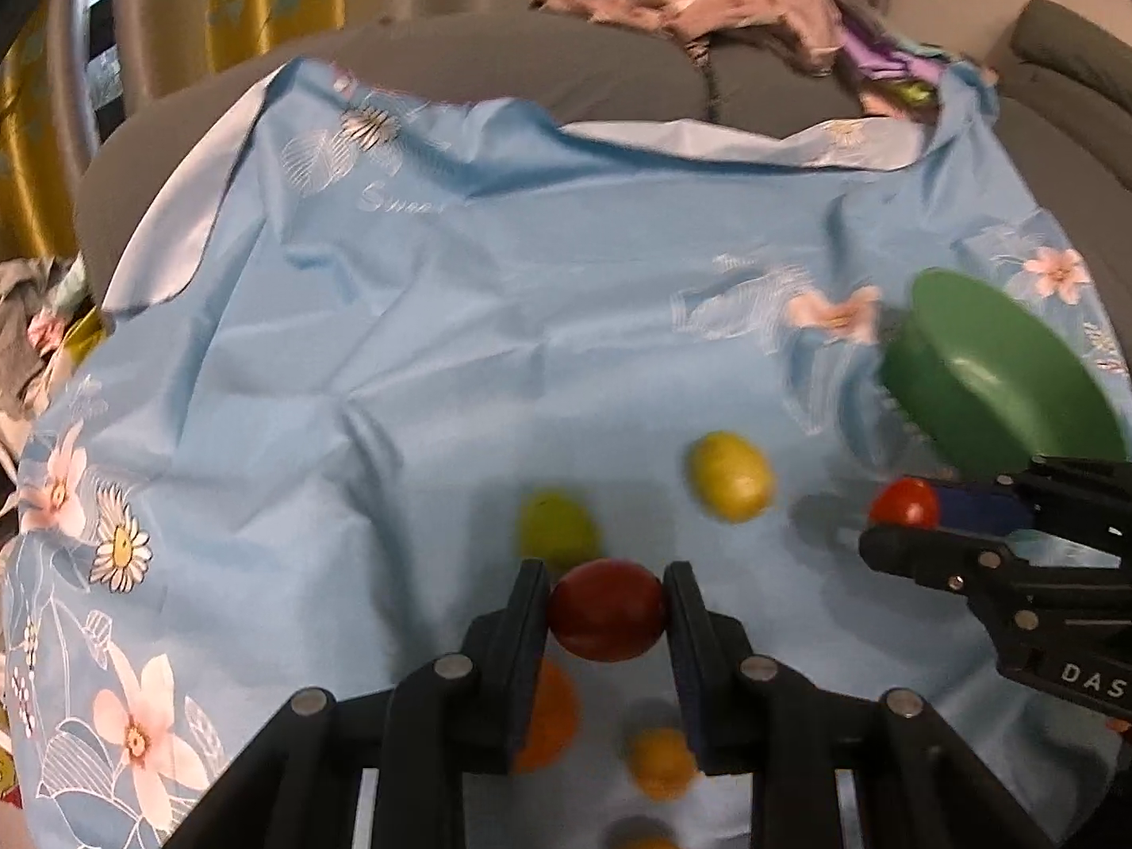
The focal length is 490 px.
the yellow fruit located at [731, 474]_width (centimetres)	3.6
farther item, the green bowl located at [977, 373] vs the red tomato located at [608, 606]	green bowl
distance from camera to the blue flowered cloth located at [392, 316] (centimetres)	26.1
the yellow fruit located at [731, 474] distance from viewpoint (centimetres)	21.3
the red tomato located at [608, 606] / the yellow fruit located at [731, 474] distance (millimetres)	123
